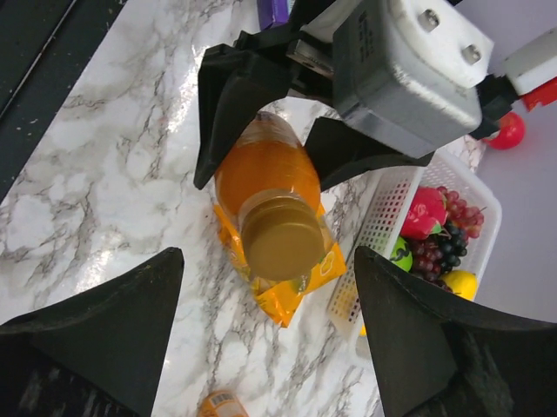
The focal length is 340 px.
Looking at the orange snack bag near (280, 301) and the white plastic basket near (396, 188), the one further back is the white plastic basket.
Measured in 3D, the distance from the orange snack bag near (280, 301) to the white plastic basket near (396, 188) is 25.3 cm.
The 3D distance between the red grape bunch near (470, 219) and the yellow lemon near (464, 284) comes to 11.6 cm.
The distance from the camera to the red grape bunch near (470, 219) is 60.3 cm.
